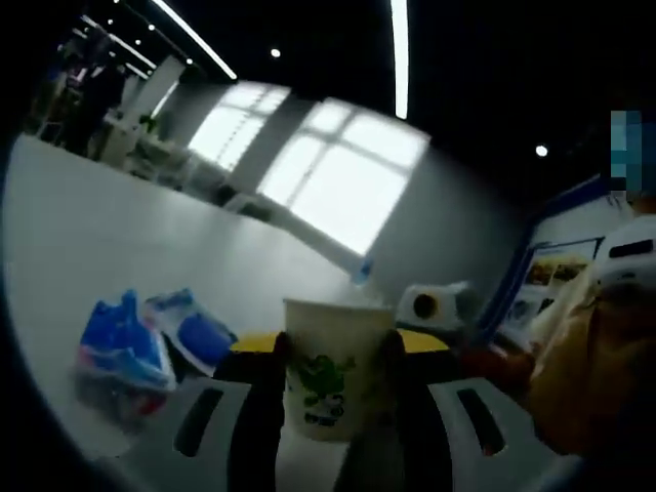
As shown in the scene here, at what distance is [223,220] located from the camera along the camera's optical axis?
105.3cm

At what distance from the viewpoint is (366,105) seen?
263.5 centimetres

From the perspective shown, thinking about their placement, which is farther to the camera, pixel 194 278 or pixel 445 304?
pixel 194 278

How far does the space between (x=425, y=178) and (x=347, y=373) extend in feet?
8.564

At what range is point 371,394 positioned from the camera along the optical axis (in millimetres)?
93

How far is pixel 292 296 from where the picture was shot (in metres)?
0.697

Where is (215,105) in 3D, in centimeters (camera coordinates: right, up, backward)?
(-248.2, 276.6, -331.1)

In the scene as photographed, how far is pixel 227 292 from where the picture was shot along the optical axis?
0.463 metres

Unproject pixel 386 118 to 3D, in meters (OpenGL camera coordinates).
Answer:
(0.672, 1.638, -2.550)

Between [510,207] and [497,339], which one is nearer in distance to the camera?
[497,339]

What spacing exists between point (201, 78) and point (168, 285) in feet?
20.230

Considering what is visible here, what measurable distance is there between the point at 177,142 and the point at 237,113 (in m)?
1.690

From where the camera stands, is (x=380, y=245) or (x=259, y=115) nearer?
(x=380, y=245)

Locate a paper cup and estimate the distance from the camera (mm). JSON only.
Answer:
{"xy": [337, 365], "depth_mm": 94}

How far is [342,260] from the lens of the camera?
8.113ft

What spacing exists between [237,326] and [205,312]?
0.072m

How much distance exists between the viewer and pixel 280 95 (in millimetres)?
2967

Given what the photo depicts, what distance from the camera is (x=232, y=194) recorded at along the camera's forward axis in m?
2.385

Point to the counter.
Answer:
(92,226)
